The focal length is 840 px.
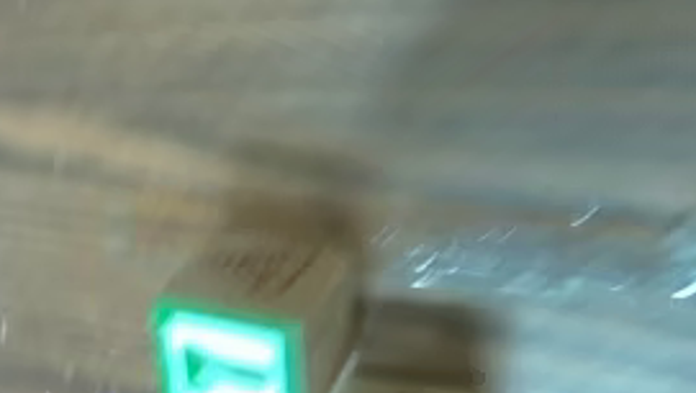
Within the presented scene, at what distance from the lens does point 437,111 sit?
155 millimetres

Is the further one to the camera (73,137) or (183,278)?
(73,137)

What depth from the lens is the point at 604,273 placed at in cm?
15.7

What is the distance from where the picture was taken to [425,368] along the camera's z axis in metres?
0.180

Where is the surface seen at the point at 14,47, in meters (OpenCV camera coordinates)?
(-0.072, -0.032, 0.181)

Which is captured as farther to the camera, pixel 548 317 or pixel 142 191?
pixel 142 191

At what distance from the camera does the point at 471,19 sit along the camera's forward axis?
14.5 cm

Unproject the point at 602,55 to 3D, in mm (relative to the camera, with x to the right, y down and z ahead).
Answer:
(44, -24, 140)

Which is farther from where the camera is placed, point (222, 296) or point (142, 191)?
point (142, 191)

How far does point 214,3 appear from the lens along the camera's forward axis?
0.527 ft

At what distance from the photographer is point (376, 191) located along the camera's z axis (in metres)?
0.166

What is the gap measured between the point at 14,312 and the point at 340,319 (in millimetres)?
95

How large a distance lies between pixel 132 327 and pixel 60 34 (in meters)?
0.072

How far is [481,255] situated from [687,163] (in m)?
0.043

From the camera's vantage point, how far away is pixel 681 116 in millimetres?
140

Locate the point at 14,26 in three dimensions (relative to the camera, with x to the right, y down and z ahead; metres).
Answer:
(-0.071, -0.037, 0.179)

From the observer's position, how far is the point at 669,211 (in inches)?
5.82

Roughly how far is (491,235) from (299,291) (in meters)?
0.039

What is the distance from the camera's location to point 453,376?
179mm

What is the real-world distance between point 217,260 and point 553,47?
0.252ft

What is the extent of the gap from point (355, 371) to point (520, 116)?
0.231 ft
